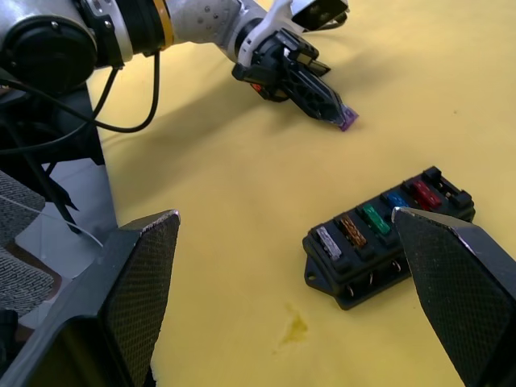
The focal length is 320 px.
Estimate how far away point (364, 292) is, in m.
0.175
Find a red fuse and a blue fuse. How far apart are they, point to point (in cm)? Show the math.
Red fuse: pixel (427, 197), depth ≈ 17.8 cm
Blue fuse: pixel (395, 199), depth ≈ 18.2 cm
Difference in the image plane ≈ 1.7 cm
Depth difference = 18.2 - 17.8 = 0.4 cm
Straight-line distance = sqrt(difference in the image plane^2 + depth difference^2) = sqrt(1.7^2 + 0.4^2) = 1.7 cm
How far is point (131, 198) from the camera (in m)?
0.283
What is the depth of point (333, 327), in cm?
17.5
